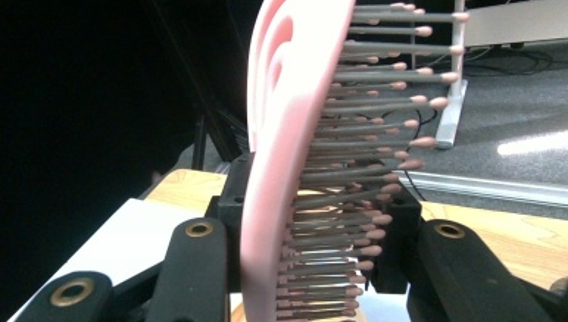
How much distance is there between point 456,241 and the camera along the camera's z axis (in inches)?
2.79

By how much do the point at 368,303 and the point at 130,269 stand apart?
28.1cm

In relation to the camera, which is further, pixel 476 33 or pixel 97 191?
pixel 476 33

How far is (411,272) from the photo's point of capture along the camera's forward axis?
79mm

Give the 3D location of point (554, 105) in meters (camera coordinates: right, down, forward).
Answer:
(1.051, -0.218, 1.279)

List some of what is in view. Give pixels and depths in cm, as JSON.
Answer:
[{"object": "pink brush", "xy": [286, 169], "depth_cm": 6.0}]

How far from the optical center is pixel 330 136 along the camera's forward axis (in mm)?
75

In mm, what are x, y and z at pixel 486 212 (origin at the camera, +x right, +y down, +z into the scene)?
(210, 54, 338)

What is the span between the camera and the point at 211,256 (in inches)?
2.55

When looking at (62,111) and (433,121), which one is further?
(433,121)

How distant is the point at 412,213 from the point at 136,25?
1.350 metres

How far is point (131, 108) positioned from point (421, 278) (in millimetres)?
1311

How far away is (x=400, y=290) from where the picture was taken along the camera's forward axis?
8.6 centimetres

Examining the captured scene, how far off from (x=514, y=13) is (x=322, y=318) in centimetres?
152.6

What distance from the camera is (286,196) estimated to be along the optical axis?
0.202 ft

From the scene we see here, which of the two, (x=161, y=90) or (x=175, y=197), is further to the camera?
(x=161, y=90)

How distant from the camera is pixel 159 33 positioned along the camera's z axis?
3.835ft

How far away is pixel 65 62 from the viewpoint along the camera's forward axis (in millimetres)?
970
